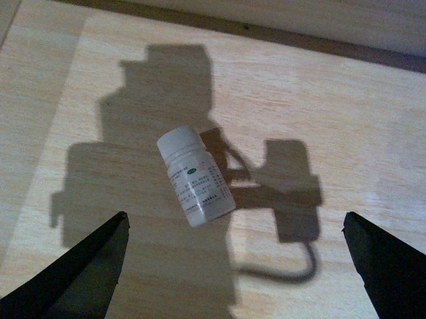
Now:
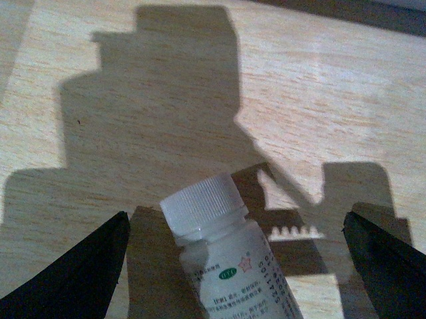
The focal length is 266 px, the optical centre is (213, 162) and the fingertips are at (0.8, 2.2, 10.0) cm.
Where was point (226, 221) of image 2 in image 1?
[191, 147]
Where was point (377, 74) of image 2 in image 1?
[291, 75]
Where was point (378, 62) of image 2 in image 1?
[292, 67]
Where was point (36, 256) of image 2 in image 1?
[84, 180]
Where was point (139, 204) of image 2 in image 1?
[145, 150]
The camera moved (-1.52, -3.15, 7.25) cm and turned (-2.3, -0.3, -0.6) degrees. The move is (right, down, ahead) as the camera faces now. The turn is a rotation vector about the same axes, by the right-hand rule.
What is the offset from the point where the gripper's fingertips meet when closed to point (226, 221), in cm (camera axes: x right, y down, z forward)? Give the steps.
Match in image 1: (191, 147)
Lens distortion: small
Without the rotation = (191, 147) rotated by (2.3, 0.3, 0.6) degrees = (193, 136)
Shift in y = 136 - 221 = -85 px
Pixels from centre = 136 - 162 = -26 px
Depth = (focal length * move down - pixels from centre * move ahead) / shift = (266 * (-3.15) - (-26) * 7.25) / (-85) = (-837.9 - (-188.5)) / (-85) = -649.4 / (-85) = 7.6 cm
Right of the camera = (x - centre x) * depth / focal length = (226 - 213) * 7.6 / 266 = 0.4 cm
Down from the camera = (y - centre y) * depth / focal length = (221 - 162) * 7.6 / 266 = 1.7 cm
From the fingertips = (right, down, depth) - fingertips = (0.4, 1.7, 7.6) - (0.8, 2.2, 10.0) = (-0.4, -0.5, -2.4) cm
Would closing now pinch that exact spot? maybe
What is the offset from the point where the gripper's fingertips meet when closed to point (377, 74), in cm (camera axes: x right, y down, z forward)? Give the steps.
Match in image 1: (291, 75)
Lens distortion: small
Without the rotation = (291, 75) rotated by (2.3, 0.3, 0.6) degrees = (295, 64)
Shift in x = 295 - 377 = -82 px
Pixels from centre = 295 - 213 = 82 px
Depth = (focal length * move right - pixels from centre * move ahead) / shift = (266 * (-1.52) - 82 * 7.25) / (-82) = (-404.32 - 594.5) / (-82) = -998.82 / (-82) = 12.2 cm
Right of the camera = (x - centre x) * depth / focal length = (377 - 213) * 12.2 / 266 = 7.5 cm
Down from the camera = (y - centre y) * depth / focal length = (74 - 162) * 12.2 / 266 = -4.0 cm
From the fingertips = (right, down, depth) - fingertips = (7.5, -4.0, 12.2) - (0.8, 2.2, 10.0) = (6.7, -6.2, 2.2) cm
Would closing now pinch that exact spot? no
